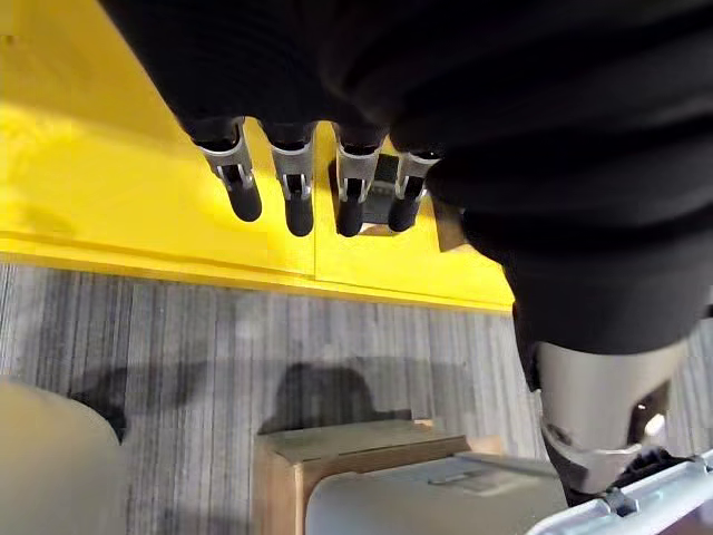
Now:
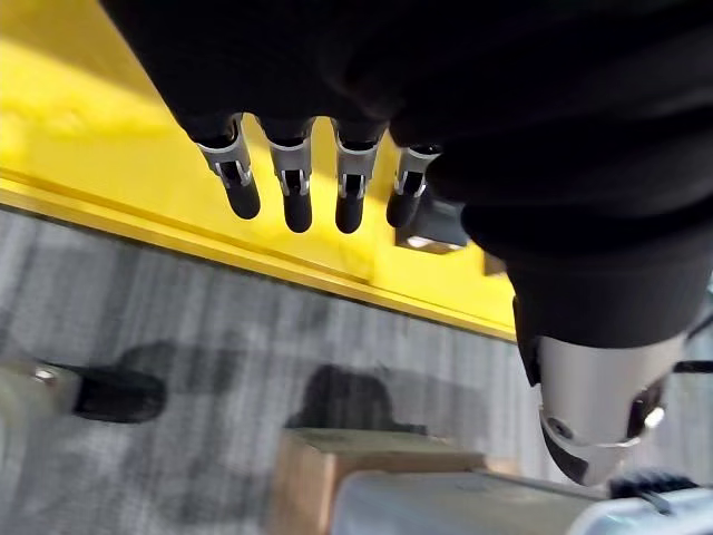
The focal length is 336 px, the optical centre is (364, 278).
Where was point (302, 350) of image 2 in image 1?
[268, 352]
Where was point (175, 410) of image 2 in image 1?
[137, 434]
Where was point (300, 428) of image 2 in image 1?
[274, 433]
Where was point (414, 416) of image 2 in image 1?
[396, 401]
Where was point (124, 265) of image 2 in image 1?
[57, 294]
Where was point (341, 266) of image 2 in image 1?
[282, 266]
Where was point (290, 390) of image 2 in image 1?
[260, 396]
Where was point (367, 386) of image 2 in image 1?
[342, 378]
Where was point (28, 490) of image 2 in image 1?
out of view
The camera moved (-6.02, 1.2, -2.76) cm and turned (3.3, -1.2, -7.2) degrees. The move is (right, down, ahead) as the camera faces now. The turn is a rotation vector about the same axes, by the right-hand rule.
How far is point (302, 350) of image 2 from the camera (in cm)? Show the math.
Match in image 1: (268, 352)
Lens distortion: small
Without the rotation = (268, 352) rotated by (-3.3, 1.2, 7.2) degrees = (265, 360)
Parallax in x = 265 - 302 = -37 px
Pixels from centre = 265 - 364 = -99 px
Depth = (focal length * move right - pixels from centre * move ahead) / parallax = (336 * (-6.02) - (-99) * (-2.76)) / (-37) = (-2022.72 - 273.24) / (-37) = -2295.96 / (-37) = 62.1 cm
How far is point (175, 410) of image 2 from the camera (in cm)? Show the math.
Match in image 1: (137, 434)
Lens distortion: small
Without the rotation = (137, 434) rotated by (-3.3, 1.2, 7.2) degrees = (122, 426)
Parallax in x = 122 - 175 = -53 px
Pixels from centre = 122 - 364 = -242 px
Depth = (focal length * move right - pixels from centre * move ahead) / parallax = (336 * (-6.02) - (-242) * (-2.76)) / (-53) = (-2022.72 - 667.92) / (-53) = -2690.64 / (-53) = 50.8 cm
